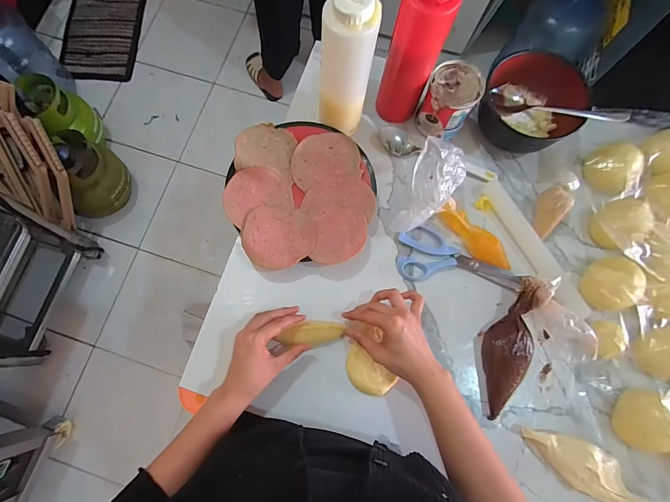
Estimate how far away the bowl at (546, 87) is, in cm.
51.9
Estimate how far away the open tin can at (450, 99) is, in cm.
50.7
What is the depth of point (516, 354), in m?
0.434
